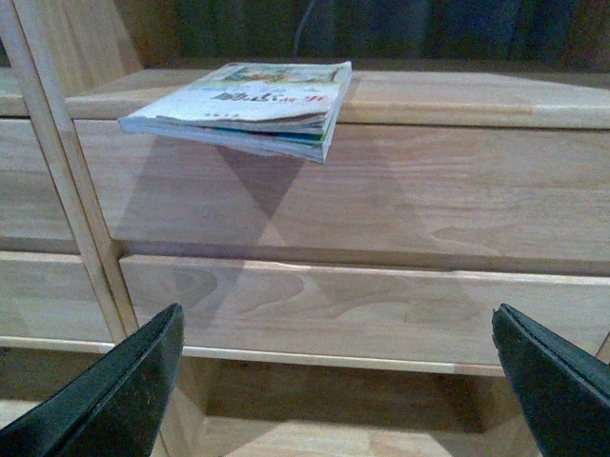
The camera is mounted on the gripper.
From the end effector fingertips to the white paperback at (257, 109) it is 0.199 meters.
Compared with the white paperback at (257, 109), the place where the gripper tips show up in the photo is lower.
